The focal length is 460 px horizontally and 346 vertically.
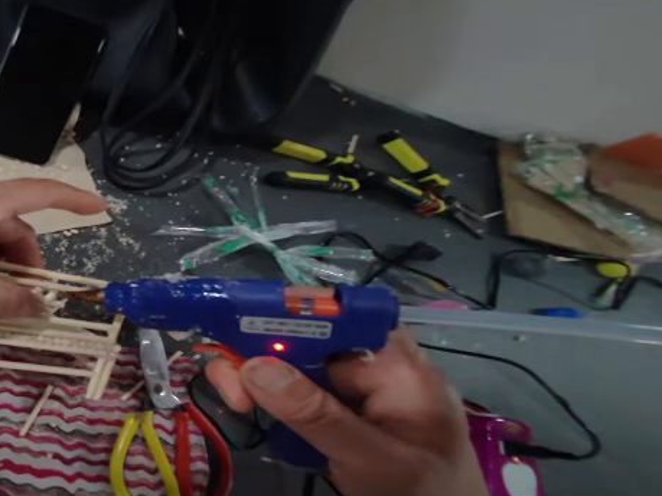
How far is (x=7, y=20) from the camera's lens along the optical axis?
1.067ft

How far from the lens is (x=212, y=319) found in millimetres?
194

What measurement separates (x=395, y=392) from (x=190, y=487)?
0.817 feet

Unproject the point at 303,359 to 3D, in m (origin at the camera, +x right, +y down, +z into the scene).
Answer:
(-0.005, 0.055, 0.203)

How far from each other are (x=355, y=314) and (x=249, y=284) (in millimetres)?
35

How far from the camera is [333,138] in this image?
665mm

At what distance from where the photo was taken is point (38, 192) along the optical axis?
0.172 metres

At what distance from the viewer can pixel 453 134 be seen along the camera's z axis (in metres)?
0.830

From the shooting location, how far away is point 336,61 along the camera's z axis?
2.219 feet

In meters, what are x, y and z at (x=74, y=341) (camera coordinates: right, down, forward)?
(-0.104, 0.059, 0.207)

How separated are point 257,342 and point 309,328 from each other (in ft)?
0.064

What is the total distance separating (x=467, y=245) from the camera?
0.749m

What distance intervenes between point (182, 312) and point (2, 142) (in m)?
0.285

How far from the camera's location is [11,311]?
161mm

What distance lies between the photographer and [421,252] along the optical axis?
0.658m

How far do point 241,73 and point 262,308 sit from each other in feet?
1.210

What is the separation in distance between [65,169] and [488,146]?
2.019ft

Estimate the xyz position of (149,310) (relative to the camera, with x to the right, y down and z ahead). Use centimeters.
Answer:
(-6.0, 3.3, 19.0)
